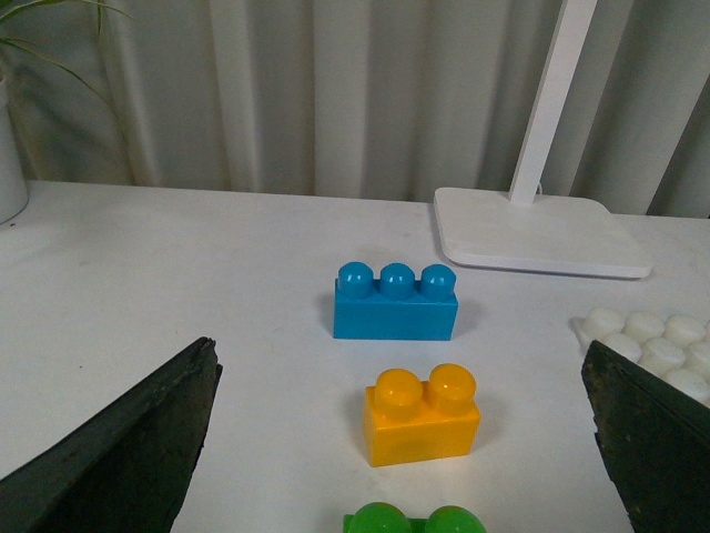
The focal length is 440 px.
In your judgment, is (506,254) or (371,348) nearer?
(371,348)

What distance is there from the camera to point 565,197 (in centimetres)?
57.3

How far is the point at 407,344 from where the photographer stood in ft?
1.165

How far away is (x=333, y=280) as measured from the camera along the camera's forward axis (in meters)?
0.426

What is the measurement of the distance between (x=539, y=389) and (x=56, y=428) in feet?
1.082

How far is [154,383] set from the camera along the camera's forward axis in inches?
3.17

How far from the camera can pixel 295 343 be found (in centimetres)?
35.1

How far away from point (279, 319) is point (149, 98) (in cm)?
38.4

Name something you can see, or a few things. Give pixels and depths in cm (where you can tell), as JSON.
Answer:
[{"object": "yellow block", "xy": [423, 415], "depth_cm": 25.0}, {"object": "plant pot", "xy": [8, 166]}, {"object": "green brick", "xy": [412, 524]}]

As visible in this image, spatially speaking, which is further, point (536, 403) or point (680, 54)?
point (680, 54)

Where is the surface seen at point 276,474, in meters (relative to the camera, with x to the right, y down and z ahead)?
(-0.046, 0.118, 0.258)

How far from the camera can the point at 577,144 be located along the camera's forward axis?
1.882ft

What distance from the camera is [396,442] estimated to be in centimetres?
25.3

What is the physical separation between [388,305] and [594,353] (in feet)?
0.800

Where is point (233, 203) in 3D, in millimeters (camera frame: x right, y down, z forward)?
(-152, -87, 556)

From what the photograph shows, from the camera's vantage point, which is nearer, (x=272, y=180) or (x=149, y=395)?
(x=149, y=395)

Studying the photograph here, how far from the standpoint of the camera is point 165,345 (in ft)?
1.129

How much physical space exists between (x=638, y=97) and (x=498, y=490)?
0.538 meters
